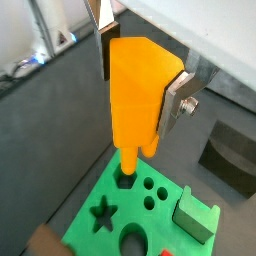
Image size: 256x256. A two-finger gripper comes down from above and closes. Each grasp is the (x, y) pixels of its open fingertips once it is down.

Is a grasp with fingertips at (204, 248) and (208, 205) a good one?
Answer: Yes

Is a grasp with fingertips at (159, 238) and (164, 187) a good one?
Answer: No

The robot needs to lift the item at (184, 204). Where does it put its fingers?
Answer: [[172, 195], [212, 249]]

